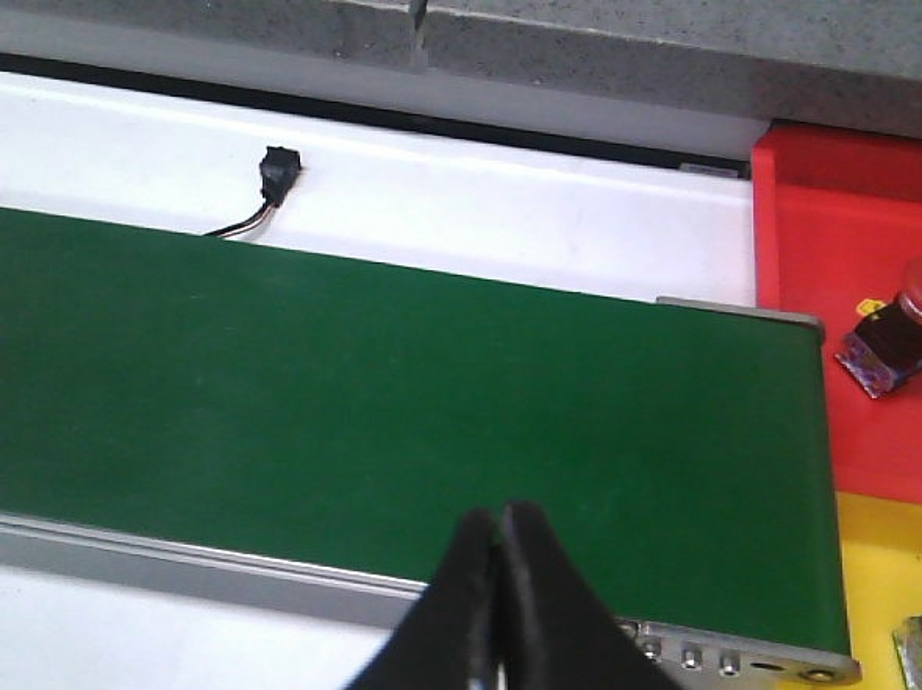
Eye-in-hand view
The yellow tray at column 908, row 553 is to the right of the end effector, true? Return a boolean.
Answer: true
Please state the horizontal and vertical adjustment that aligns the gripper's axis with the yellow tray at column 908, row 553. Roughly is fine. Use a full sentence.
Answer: The alignment correction needed for the yellow tray at column 908, row 553 in the gripper frame is 0.19 m to the right and 0.14 m down.
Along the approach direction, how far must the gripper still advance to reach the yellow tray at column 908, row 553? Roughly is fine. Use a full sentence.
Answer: Along the tool axis, the yellow tray at column 908, row 553 sits beyond the tool tip by 0.21 m.
